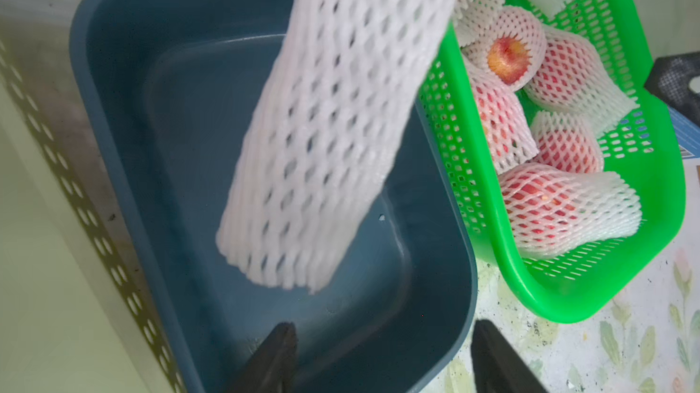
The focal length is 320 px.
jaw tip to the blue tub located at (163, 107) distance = 19 centimeters.
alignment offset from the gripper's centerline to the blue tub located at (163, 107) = 14 centimeters to the left, 3 centimeters up.
